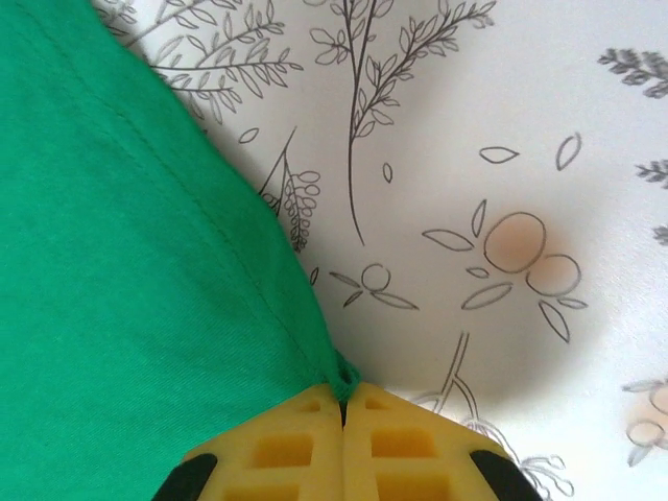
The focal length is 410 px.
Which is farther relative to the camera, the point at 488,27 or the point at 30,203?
the point at 30,203

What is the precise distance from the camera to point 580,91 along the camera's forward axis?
72 mm

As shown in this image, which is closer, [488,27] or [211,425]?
[488,27]

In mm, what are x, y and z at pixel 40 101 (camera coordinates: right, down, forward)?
(-78, -39, 105)

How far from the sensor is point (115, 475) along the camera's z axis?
0.425ft

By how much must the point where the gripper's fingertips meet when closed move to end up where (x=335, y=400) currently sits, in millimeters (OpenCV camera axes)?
(-1, -5, -11)

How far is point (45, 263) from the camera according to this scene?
117 mm

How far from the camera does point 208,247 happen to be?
0.101 metres

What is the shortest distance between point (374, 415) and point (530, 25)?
76 mm

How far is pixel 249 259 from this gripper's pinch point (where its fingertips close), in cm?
4.0

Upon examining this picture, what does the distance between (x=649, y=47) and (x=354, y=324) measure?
3.01 inches

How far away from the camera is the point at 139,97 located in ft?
0.323

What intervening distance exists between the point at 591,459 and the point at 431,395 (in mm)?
36

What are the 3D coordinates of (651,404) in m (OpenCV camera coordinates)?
(0.063, 0.031, 0.081)

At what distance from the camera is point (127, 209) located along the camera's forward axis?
0.105 metres

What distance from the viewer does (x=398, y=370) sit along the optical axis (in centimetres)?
9.6

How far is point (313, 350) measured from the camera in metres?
0.097

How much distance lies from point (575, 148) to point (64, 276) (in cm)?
13.2

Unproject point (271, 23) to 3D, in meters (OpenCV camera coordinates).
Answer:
(-0.014, -0.048, 0.086)

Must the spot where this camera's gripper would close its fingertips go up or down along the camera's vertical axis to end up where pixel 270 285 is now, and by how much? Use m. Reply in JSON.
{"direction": "up", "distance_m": 0.027}

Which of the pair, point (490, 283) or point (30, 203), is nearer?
point (490, 283)

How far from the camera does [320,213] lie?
3.66 inches

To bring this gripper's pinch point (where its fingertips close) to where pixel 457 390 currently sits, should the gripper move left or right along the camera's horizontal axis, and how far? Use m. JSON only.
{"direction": "right", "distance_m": 0.026}

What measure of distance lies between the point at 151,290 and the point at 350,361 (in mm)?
56

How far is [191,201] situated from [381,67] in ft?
0.177
